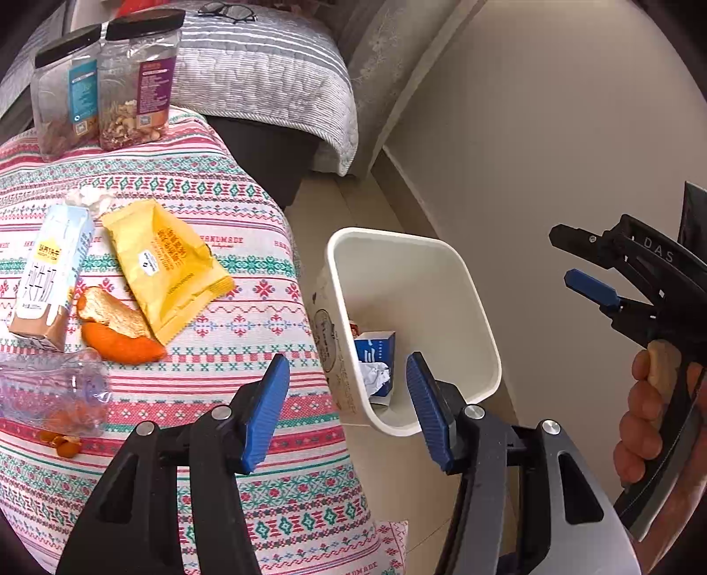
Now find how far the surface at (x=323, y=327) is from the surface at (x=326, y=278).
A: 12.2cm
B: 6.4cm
B: 6.4cm
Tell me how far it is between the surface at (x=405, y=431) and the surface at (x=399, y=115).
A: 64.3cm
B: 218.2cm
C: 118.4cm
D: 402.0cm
A: 64.3cm
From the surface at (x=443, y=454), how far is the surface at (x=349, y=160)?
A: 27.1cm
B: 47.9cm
B: 47.9cm
